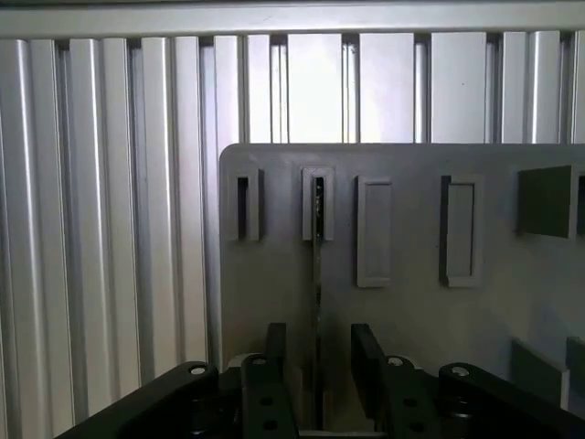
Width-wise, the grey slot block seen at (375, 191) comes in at 18mm.
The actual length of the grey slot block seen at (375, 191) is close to 56mm.
